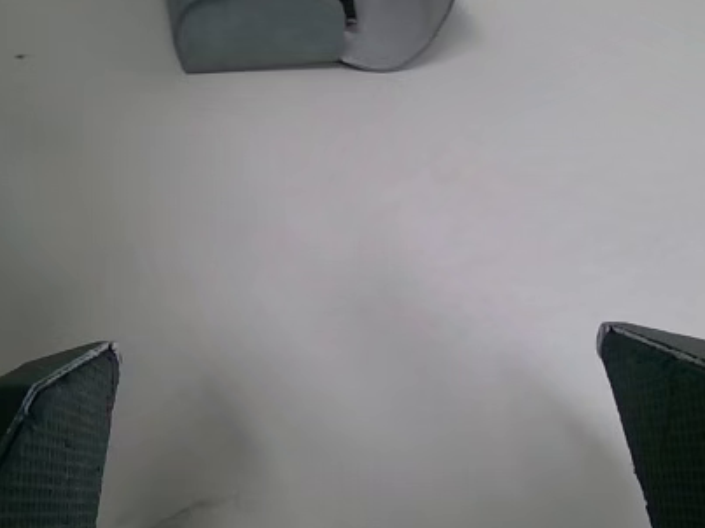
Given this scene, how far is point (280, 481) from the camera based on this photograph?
0.145 meters

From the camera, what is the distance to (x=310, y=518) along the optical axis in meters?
0.141

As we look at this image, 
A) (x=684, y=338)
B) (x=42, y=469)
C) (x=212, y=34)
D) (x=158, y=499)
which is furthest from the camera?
(x=212, y=34)

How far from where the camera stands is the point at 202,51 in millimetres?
233

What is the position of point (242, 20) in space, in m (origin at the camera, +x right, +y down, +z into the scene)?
(-0.037, -0.081, 0.235)

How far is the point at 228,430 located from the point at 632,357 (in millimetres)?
88

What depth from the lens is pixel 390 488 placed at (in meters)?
0.147

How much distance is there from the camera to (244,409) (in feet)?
0.507

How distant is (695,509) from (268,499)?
0.087m

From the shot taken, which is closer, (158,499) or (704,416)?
(704,416)

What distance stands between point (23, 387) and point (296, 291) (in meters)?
0.111

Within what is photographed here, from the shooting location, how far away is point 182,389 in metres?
0.155

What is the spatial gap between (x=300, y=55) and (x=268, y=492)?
0.159 m

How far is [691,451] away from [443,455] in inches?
3.04

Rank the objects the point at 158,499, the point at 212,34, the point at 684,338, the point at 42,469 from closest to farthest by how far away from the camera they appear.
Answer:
the point at 42,469 → the point at 684,338 → the point at 158,499 → the point at 212,34

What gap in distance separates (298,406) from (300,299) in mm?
31

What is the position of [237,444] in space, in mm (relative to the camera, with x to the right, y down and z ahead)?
(-25, 40, 149)

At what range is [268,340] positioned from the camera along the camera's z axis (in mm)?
168

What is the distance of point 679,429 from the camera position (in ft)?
0.275

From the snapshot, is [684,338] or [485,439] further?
[485,439]

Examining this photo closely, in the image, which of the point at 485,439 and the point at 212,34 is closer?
the point at 485,439

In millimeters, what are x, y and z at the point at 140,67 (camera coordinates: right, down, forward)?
(-71, -66, 232)

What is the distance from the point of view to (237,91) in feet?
0.761
